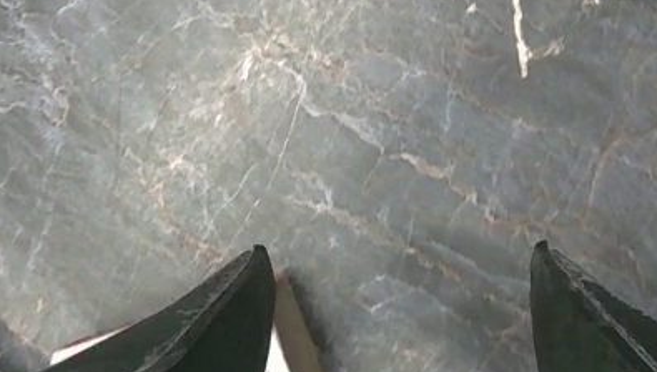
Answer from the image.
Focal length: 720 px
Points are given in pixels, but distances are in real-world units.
Q: distance between the spot at 345,286 and the spot at 434,246? Tell me briefly.
Estimated: 27 millimeters.
What's the depth of the spot at 641,39 in this frame? Answer in a sentence.
It's roughly 161 millimeters from the lens.
For this image, determine the depth of the spot at 434,246. Tell me briefly.
About 183 millimeters.
